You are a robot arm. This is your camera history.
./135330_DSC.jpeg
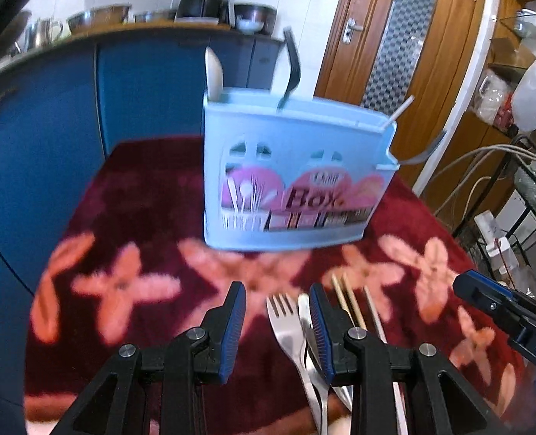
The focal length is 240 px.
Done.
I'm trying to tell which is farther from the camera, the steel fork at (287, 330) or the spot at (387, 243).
the spot at (387, 243)
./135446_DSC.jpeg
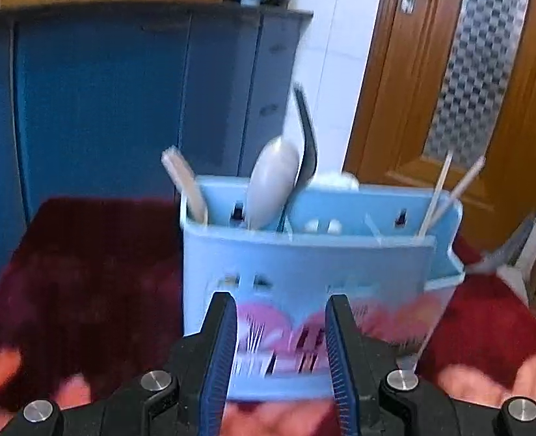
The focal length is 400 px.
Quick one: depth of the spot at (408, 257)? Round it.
9 inches
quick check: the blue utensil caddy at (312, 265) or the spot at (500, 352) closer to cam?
the blue utensil caddy at (312, 265)
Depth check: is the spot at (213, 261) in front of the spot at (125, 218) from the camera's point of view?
yes
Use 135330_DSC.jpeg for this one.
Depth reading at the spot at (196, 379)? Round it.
2 inches
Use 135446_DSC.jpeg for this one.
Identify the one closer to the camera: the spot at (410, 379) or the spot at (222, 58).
the spot at (410, 379)
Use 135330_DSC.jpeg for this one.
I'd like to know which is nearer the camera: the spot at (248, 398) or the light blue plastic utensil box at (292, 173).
the spot at (248, 398)
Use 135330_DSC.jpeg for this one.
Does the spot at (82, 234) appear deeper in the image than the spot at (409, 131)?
no
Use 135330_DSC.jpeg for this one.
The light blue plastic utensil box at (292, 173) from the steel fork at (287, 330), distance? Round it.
5 inches
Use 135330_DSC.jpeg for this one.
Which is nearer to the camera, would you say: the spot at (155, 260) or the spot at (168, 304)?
the spot at (168, 304)
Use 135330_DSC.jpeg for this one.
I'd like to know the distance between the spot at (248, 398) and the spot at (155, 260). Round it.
6 inches
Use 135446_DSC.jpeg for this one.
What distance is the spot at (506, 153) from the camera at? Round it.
54 inches
